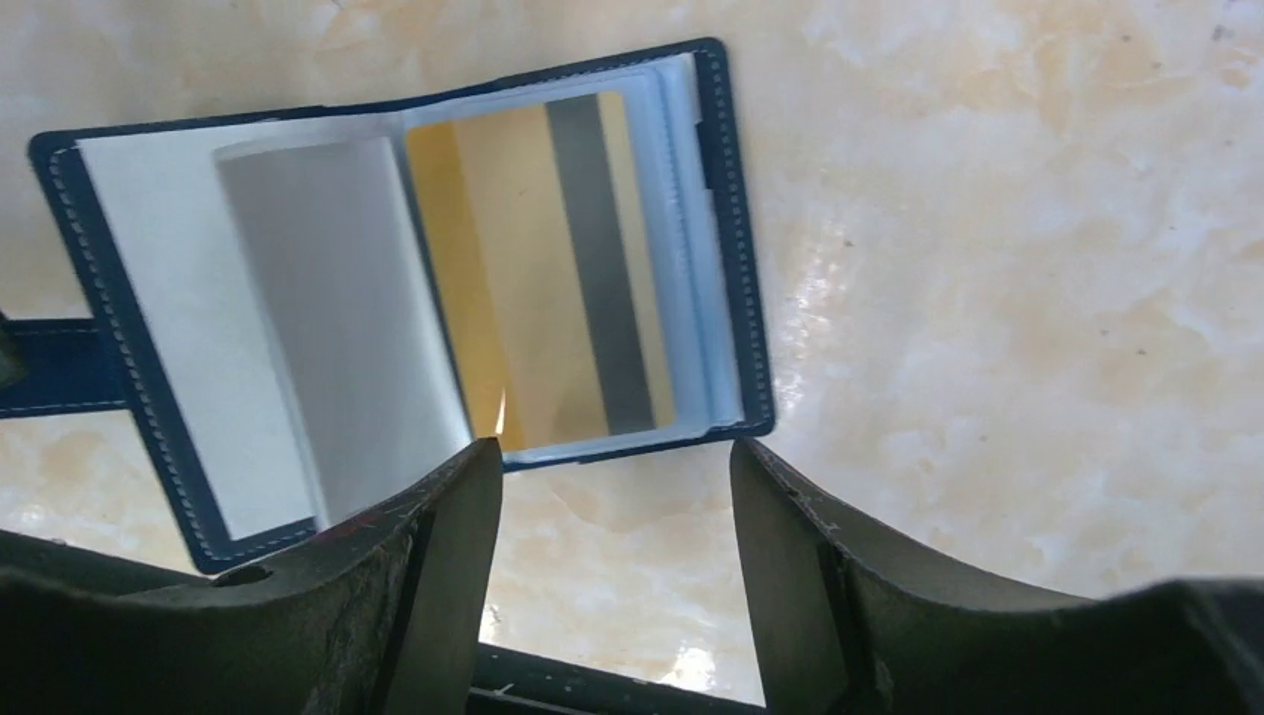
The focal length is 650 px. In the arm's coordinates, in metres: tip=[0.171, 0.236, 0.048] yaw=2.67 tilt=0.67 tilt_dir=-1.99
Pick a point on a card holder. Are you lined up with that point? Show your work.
Card holder: pixel (225, 544)
Going straight down, the gripper lands at: (620, 419)
Error right in the image ≈ -0.095 m
Error up in the image ≈ -0.026 m
Image right, in the arm's axes = (cos(yaw), sin(yaw)) = (cos(2.67), sin(2.67)) = (-0.891, 0.454)
Image up, in the arm's axes = (-sin(yaw), cos(yaw)) = (-0.454, -0.891)
Move = error right × image right + error up × image up = -0.095 × (-0.891, 0.454) + (-0.026) × (-0.454, -0.891) = (0.096, -0.020) m
Target = tip + move = (0.171, 0.236) + (0.096, -0.020) = (0.267, 0.216) m
Length of the move = √(0.096² + (-0.020)²) = 0.098 m
Lined up (within 0.02 m)? 0.098 ≥ 0.02, so no
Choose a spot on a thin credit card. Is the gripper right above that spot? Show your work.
Thin credit card: pixel (523, 172)
Going straight down, the gripper lands at: (620, 419)
Error right in the image ≈ -0.024 m
Error up in the image ≈ 0.064 m
Image right, in the arm's axes = (cos(yaw), sin(yaw)) = (cos(2.67), sin(2.67)) = (-0.891, 0.454)
Image up, in the arm's axes = (-sin(yaw), cos(yaw)) = (-0.454, -0.891)
Move = error right × image right + error up × image up = -0.024 × (-0.891, 0.454) + 0.064 × (-0.454, -0.891) = (-0.008, -0.068) m
Target = tip + move = (0.171, 0.236) + (-0.008, -0.068) = (0.163, 0.168) m
Length of the move = √((-0.008)² + (-0.068)²) = 0.068 m
Lined up (within 0.02 m)? 0.068 ≥ 0.02, so no
